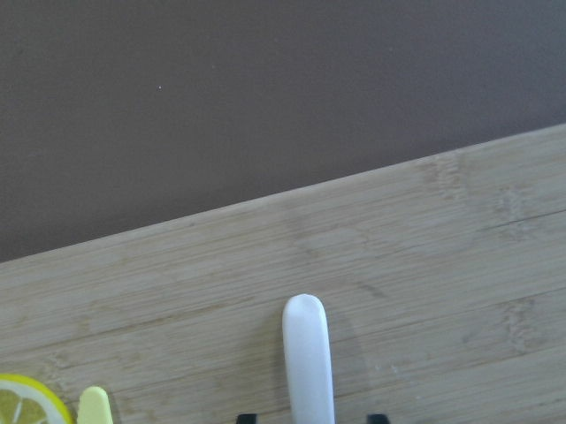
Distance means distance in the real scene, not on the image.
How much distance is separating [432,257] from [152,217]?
0.12m

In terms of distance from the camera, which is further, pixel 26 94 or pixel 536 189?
pixel 26 94

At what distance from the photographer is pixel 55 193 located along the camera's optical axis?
7.32 inches

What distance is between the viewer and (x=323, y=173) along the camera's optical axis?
7.16 inches

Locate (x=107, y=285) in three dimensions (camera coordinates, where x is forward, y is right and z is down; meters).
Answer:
(0.170, -0.073, 0.030)

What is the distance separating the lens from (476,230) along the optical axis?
16.7 centimetres

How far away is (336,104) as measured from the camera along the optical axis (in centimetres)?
18.1

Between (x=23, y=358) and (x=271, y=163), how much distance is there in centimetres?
13.3

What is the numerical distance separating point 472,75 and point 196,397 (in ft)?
0.59

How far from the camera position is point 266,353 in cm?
16.9

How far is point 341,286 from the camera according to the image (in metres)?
0.17

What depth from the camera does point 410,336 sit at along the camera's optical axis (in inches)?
6.61

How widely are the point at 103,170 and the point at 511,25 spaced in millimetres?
191

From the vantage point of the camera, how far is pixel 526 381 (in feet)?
0.55

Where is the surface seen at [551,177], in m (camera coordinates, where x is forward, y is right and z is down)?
(0.166, 0.108, -0.015)

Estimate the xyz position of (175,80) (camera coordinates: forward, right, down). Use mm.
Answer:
(184, -48, -60)

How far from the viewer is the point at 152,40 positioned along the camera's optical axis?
18.4 centimetres

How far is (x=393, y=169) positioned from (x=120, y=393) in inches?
5.74

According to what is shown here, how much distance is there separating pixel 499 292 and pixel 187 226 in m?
0.13
